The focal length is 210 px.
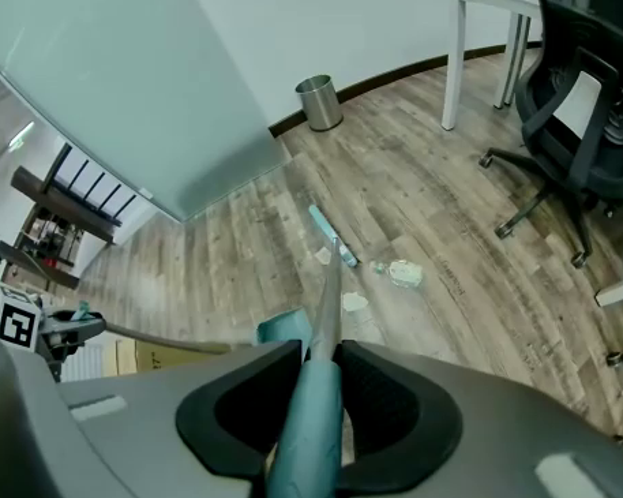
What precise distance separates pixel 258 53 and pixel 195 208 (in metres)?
1.066

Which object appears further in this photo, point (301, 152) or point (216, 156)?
point (301, 152)

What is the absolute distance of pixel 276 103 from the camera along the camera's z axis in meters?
1.198

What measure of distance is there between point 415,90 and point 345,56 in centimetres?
55.3

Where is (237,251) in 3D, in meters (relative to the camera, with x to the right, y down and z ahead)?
(-0.392, 0.016, 1.064)

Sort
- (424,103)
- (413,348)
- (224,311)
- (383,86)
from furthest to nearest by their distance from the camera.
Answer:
(383,86) > (424,103) > (224,311) > (413,348)

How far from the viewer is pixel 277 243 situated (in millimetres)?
994

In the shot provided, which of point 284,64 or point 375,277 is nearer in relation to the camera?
point 375,277

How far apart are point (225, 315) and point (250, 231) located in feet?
1.492

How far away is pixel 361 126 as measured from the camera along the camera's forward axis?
114.5 centimetres

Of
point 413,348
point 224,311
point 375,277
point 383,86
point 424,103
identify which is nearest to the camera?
point 413,348

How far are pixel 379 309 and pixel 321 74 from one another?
1.453m

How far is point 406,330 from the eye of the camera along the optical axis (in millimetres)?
653

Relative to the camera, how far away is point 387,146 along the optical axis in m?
1.006

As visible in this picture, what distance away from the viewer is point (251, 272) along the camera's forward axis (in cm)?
98.0

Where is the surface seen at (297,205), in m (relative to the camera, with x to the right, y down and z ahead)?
(-0.072, -0.226, 1.046)

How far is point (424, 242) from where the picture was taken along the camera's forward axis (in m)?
0.748

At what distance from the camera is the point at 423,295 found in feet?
2.224

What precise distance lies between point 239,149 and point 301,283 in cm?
82.9

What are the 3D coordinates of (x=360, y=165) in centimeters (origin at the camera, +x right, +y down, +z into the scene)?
(25.7, -44.0, 101.3)

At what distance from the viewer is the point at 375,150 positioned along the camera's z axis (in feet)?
3.352

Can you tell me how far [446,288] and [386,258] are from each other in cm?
25.4

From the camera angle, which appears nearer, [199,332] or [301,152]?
[199,332]
